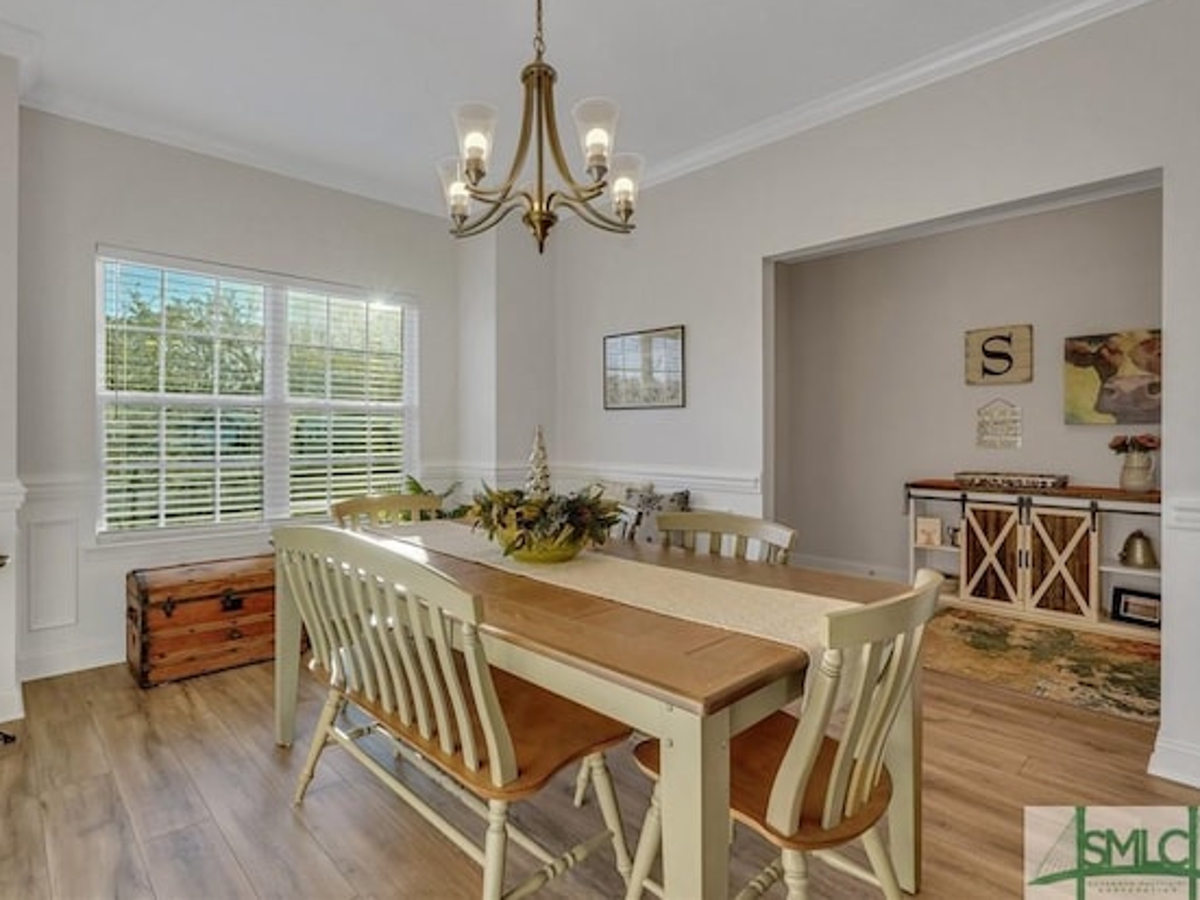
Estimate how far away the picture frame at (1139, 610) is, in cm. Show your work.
Endpoints: (1111, 602), (1161, 612)
Real span ≈ 29.8 cm
Span in pixels = √((1161 - 1111)² + (612 - 602)²) = 51 px
Focal length ≈ 660 px
Distance = focal length · real span / span in pixels = 660 · 29.8 / 51 = 385.6 cm
